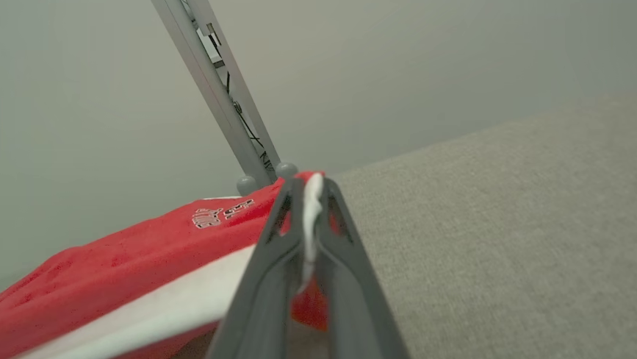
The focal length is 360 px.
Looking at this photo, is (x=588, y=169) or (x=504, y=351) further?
(x=588, y=169)

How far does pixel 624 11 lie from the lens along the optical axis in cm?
51.8

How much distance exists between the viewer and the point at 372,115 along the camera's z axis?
61.1 centimetres

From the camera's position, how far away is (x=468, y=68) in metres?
0.567

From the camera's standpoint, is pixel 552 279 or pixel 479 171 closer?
pixel 552 279

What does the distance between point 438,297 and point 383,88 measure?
44.6cm

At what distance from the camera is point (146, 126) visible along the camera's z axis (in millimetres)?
608

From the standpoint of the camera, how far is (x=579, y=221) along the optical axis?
207mm

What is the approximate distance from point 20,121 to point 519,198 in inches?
29.03

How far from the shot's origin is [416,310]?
0.193 m

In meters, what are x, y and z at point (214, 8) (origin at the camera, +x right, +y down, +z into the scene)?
(-0.155, -0.254, 0.522)

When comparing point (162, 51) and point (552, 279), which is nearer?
point (552, 279)

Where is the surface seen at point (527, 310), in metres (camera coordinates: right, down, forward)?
(0.101, 0.063, 0.174)

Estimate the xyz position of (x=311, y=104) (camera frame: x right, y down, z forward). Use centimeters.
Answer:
(-1.2, -12.7, 60.1)

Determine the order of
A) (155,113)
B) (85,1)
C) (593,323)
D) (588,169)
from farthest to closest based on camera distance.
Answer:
(155,113), (85,1), (588,169), (593,323)

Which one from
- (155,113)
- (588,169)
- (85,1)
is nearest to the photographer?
(588,169)

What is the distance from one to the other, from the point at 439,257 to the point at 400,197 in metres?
0.071

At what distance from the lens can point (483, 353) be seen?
165mm

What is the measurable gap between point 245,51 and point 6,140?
45.4cm

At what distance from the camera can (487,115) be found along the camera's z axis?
1.997ft

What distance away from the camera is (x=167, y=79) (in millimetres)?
570

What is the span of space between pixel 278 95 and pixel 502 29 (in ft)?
1.179

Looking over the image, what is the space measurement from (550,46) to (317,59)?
1.190 ft
